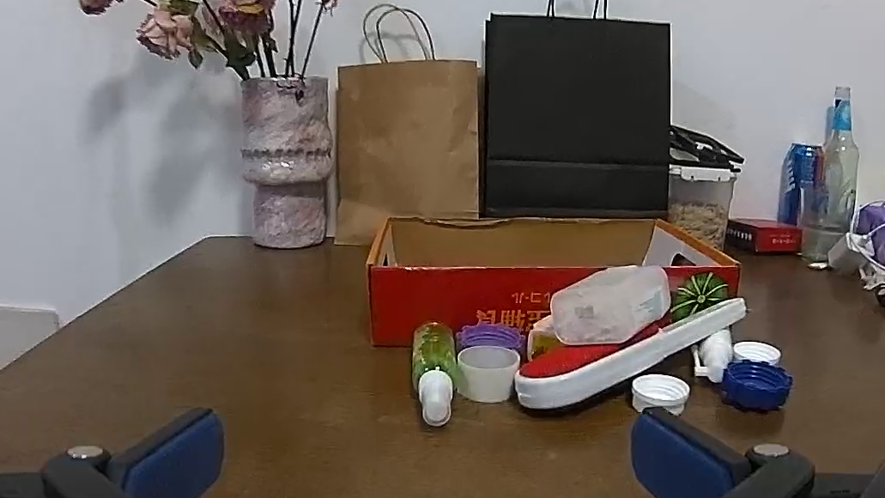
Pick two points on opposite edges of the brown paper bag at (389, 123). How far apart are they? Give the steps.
True size ≈ 20.5 cm
Edge pixels: (336, 123), (477, 125)
Size in the image = √((477 − 336)² + (125 − 123)²) = 141 px
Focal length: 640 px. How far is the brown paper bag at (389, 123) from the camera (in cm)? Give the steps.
Depth = focal length × true size ÷ size in the image = 640 × 20.5 ÷ 141 = 93.0 cm
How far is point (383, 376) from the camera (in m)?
0.480
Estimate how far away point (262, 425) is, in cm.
40.0
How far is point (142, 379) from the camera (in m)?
0.459
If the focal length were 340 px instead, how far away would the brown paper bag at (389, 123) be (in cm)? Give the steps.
Depth = focal length × true size ÷ size in the image = 340 × 20.5 ÷ 141 = 49.4 cm
